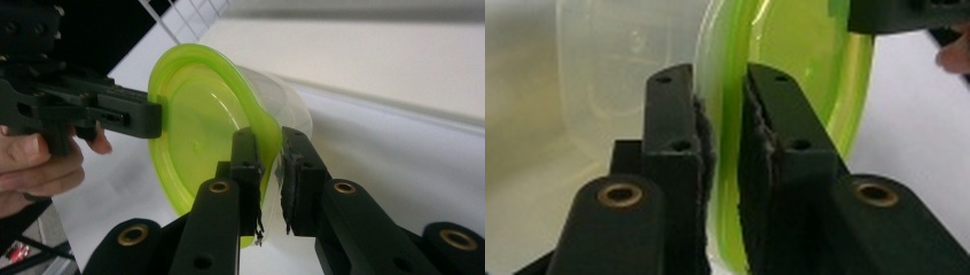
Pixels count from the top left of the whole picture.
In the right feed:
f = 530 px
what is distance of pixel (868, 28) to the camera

16 cm.

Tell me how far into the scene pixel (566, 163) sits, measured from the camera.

18 cm.

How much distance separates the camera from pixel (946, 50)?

21 cm.

